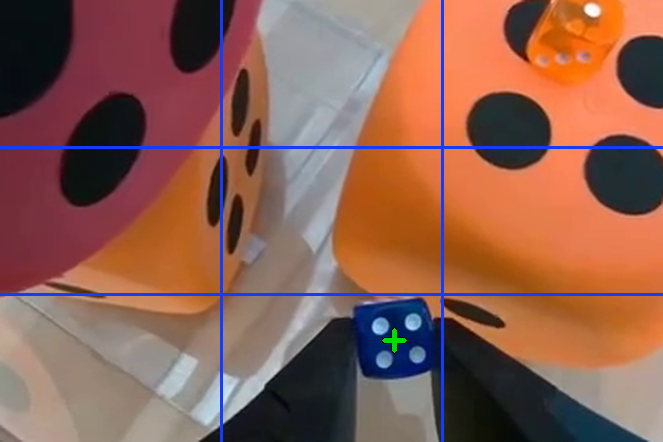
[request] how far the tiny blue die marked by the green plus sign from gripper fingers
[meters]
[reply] 0.008
